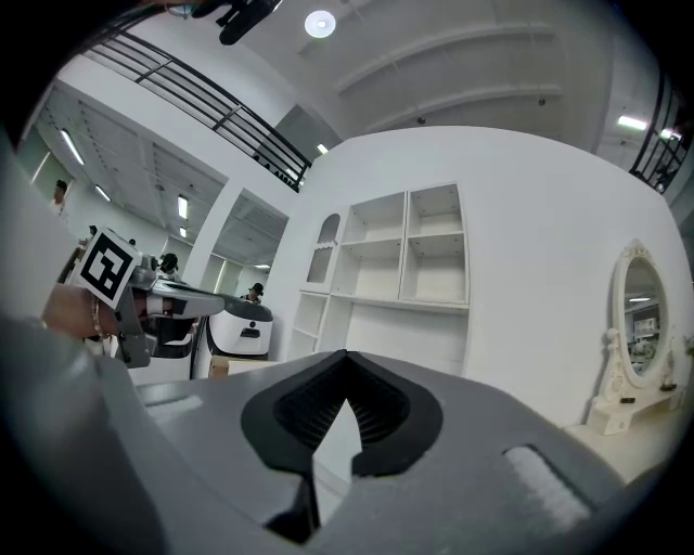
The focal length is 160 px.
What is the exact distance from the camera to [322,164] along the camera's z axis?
2.256 metres

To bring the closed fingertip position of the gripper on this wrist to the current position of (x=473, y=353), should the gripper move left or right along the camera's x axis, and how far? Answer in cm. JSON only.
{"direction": "right", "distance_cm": 57.3}

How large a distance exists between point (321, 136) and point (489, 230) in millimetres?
4062

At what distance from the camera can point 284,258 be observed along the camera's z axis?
1834mm

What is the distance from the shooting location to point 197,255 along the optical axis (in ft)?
4.356

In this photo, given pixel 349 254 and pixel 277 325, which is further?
pixel 277 325

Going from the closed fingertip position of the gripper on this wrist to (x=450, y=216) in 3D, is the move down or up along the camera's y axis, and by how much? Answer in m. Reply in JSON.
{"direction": "up", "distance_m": 0.404}

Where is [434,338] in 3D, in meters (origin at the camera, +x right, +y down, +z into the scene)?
(0.433, 0.332, 0.739)

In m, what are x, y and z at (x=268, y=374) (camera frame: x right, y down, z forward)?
(-0.043, 0.054, 0.074)

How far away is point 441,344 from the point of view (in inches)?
27.87

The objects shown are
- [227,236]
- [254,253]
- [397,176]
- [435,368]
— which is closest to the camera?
[435,368]

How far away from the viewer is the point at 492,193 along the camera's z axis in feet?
2.418

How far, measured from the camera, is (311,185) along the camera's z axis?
6.967ft

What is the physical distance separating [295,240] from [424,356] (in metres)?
1.689

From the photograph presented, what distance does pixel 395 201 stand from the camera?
3.065 ft

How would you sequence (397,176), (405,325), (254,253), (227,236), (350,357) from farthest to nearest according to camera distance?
(254,253) → (227,236) → (397,176) → (405,325) → (350,357)

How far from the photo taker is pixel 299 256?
1655 millimetres

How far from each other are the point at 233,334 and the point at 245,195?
1773 mm

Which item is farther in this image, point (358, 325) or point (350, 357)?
point (358, 325)

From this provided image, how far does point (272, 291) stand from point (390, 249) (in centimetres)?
142.9

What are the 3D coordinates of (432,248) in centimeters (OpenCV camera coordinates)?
(43.2, -12.7, 78.6)

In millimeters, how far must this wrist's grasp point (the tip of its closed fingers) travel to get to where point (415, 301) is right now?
593

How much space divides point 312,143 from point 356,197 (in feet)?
10.669

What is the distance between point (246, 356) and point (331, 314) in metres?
0.827

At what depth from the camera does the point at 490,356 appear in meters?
0.544

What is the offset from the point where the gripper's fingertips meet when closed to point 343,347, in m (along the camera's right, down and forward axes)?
(-0.028, 0.429, 0.899)
